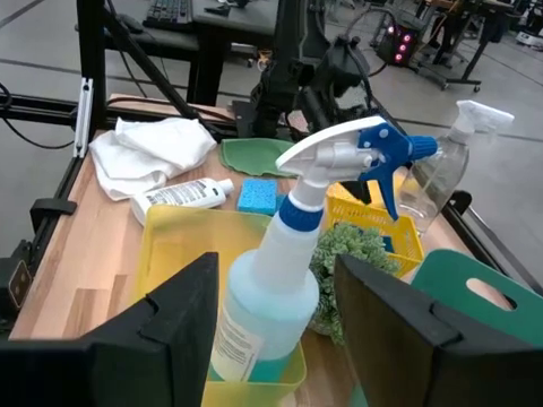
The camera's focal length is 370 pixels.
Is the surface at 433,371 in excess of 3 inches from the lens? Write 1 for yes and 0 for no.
0
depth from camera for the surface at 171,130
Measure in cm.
71.1
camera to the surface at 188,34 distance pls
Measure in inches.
46.0
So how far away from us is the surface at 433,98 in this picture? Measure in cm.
445.5
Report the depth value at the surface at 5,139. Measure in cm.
200.3
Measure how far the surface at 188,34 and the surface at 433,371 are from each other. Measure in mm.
1280
